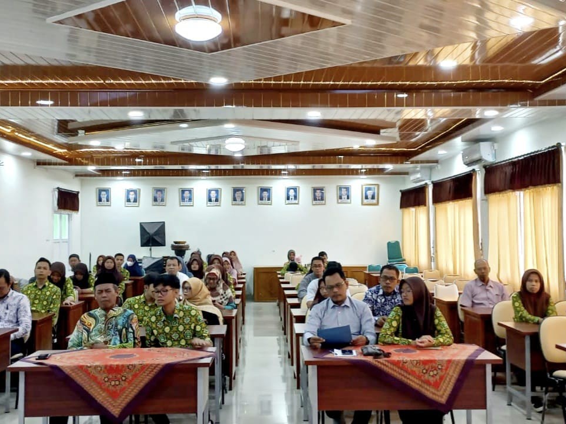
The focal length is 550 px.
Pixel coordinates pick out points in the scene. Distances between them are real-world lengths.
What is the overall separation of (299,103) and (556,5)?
3.37 metres

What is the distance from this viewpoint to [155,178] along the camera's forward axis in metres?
15.4

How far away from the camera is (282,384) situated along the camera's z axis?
6.48 metres

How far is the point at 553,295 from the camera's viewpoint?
777cm

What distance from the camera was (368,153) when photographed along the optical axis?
12857 mm

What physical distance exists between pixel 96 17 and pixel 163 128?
458 centimetres

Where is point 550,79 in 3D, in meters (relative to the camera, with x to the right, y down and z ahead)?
(3.14, -1.56, 6.55)

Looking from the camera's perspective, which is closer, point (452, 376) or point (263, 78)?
point (452, 376)

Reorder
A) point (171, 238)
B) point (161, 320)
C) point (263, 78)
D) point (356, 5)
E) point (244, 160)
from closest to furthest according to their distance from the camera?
1. point (356, 5)
2. point (161, 320)
3. point (263, 78)
4. point (244, 160)
5. point (171, 238)

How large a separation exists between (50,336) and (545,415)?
551cm

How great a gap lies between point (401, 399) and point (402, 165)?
959 cm

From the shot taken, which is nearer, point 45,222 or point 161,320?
point 161,320

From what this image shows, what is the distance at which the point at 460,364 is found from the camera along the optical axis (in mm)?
3832

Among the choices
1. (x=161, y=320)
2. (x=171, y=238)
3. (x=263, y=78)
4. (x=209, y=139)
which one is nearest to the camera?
(x=161, y=320)

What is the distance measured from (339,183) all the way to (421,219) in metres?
2.67

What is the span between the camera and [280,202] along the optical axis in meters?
15.6

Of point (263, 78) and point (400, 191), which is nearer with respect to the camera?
point (263, 78)

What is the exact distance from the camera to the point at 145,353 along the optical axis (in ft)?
13.3

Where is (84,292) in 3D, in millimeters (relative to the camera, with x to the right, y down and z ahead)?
(-3289, 1330, 9095)

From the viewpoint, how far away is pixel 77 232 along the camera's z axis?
597 inches

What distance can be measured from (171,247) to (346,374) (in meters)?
11.6

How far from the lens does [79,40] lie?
14.8 feet

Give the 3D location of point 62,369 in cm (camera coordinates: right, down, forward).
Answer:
(-147, 105, 367)
